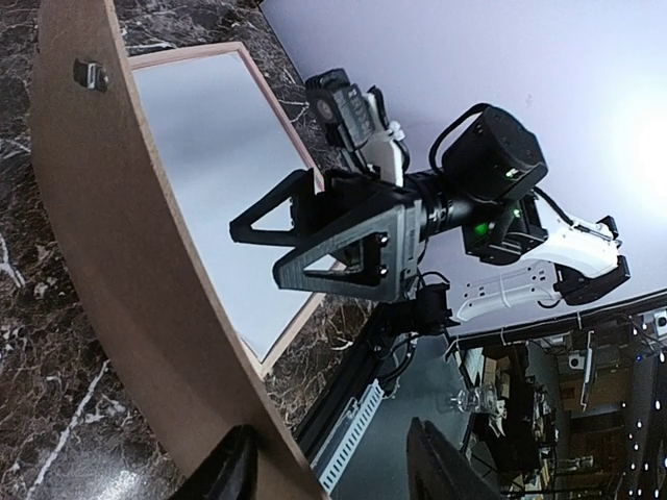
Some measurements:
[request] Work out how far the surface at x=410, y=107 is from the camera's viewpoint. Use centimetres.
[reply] approx. 68.8 cm
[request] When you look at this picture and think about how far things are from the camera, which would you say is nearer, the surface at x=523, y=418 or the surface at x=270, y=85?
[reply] the surface at x=270, y=85
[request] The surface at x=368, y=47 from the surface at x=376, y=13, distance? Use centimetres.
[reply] approx. 7.9 cm
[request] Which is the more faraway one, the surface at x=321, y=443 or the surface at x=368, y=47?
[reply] the surface at x=368, y=47
